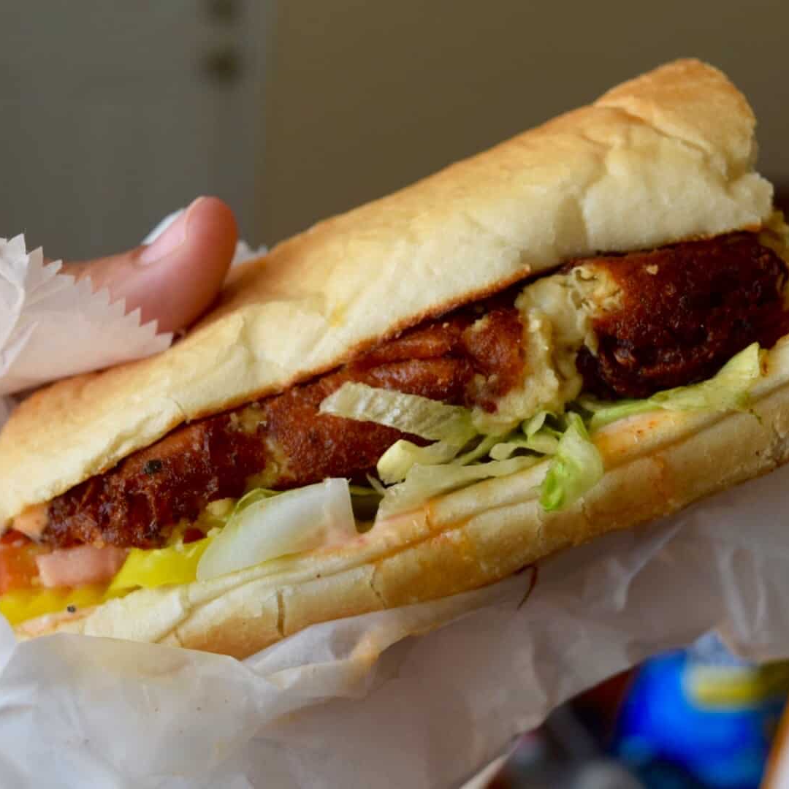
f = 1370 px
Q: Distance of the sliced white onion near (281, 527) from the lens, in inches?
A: 10.4 inches
